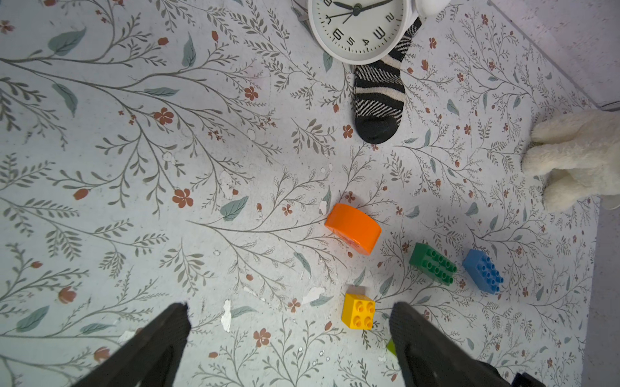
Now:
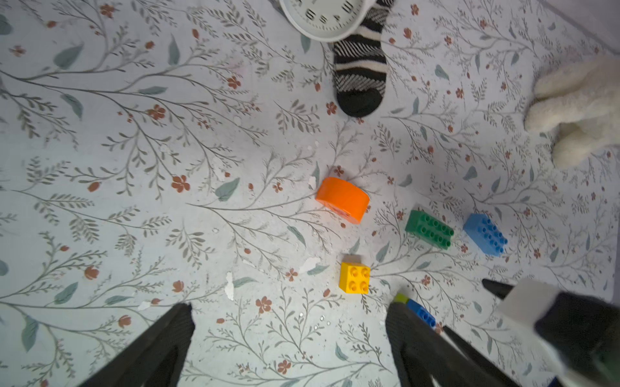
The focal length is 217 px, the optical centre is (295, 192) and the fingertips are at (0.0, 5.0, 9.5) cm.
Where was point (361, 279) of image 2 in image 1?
[366, 315]
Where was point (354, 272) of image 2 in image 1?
[359, 306]
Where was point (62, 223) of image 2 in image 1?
[36, 235]
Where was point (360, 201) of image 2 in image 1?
[373, 233]
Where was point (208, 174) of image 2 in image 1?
[214, 190]
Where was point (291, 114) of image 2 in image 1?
[307, 133]
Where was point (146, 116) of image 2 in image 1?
[151, 119]
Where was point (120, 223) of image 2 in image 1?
[108, 239]
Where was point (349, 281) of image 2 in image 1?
[354, 316]
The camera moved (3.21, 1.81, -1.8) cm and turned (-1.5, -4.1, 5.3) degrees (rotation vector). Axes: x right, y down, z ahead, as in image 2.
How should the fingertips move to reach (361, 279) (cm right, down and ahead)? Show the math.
In image 1: (366, 315)
Lens distortion: small
Corrected for the turn = (366, 315) rotated by (1.5, 4.1, -5.3) degrees = (394, 303)
Disparity in x = 394 − 361 = 33 px
Pixels from centre = 394 − 295 = 99 px
Depth = (focal length × move right − pixels from centre × move ahead) ÷ disparity = (217 × 3.21 − 99 × (-1.8)) ÷ 33 = (696.57 − (-178.2)) ÷ 33 = 874.77 ÷ 33 = 26.5 cm
Right of the camera ≈ 8.1 cm
Down from the camera ≈ 10.1 cm
Offset = (right, down, depth) − fingertips = (8.1, 10.1, 26.5) − (0.0, 5.0, 9.5) = (8.1, 5.1, 17.0) cm
Between the fingers? no
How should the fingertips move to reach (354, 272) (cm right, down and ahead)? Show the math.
In image 1: (359, 306)
Lens distortion: small
Corrected for the turn = (359, 306) rotated by (1.5, 4.1, -5.3) degrees = (386, 295)
Disparity in x = 386 − 354 = 32 px
Pixels from centre = 386 − 295 = 91 px
Depth = (focal length × move right − pixels from centre × move ahead) ÷ disparity = (217 × 3.21 − 91 × (-1.8)) ÷ 32 = (696.57 − (-163.8)) ÷ 32 = 860.37 ÷ 32 = 26.9 cm
Right of the camera ≈ 7.3 cm
Down from the camera ≈ 9.4 cm
Offset = (right, down, depth) − fingertips = (7.3, 9.4, 26.9) − (0.0, 5.0, 9.5) = (7.3, 4.4, 17.4) cm
Between the fingers? no
